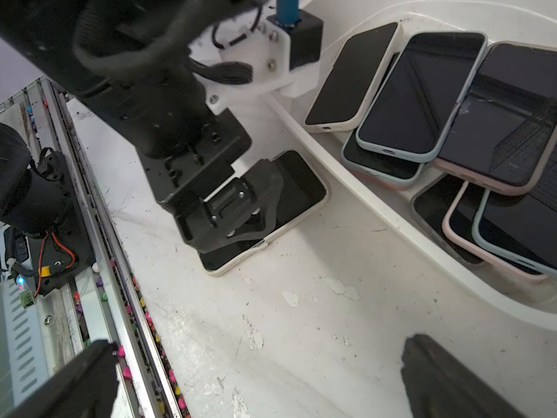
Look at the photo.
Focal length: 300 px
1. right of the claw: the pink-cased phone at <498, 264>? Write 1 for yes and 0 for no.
1
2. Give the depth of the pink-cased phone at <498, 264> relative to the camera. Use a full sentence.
The photo places the pink-cased phone at <498, 264> at a depth of 23 centimetres.
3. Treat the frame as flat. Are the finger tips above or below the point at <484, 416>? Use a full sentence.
In the frame, the finger tips are above the point at <484, 416>.
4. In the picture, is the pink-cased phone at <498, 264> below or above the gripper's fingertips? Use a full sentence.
The pink-cased phone at <498, 264> appears above the gripper's fingertips in the picture.
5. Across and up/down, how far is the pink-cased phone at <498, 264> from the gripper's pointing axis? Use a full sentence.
To center the pink-cased phone at <498, 264> on the tool axis, the gripper moves 18 centimetres to the right and 7 centimetres down.
